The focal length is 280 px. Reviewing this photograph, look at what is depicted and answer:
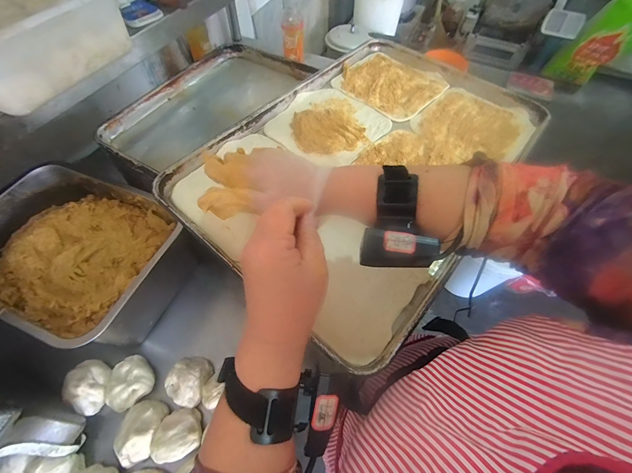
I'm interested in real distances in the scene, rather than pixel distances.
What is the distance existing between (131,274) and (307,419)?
0.363 m

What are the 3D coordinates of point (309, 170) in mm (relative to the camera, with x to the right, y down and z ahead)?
(-6, -65, 279)

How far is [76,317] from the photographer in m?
0.422

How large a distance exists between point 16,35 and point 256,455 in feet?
1.748

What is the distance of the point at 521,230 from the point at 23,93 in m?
0.608

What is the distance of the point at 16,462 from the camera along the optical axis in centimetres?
40.3

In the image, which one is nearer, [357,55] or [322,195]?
[322,195]

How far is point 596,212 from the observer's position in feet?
0.700

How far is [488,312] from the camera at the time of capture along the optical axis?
53.34 inches

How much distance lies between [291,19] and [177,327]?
0.883 metres

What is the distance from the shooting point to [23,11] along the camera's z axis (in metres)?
0.442

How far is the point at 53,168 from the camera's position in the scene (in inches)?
21.30

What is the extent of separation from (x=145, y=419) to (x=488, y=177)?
56.1 cm

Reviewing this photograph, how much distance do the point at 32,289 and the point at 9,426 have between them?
0.215 metres

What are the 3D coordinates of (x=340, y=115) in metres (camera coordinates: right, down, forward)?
(0.045, -0.224, 0.520)

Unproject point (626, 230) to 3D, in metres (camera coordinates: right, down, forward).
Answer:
(0.215, -0.004, 0.194)

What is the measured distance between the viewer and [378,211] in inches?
10.52

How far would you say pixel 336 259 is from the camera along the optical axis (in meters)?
0.373

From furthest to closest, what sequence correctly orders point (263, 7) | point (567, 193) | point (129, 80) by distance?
point (263, 7)
point (129, 80)
point (567, 193)

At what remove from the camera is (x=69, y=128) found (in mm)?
742

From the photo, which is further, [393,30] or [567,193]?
[393,30]

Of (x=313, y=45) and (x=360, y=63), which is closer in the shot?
(x=360, y=63)

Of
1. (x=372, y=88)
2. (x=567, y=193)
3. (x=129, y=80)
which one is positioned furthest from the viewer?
(x=129, y=80)
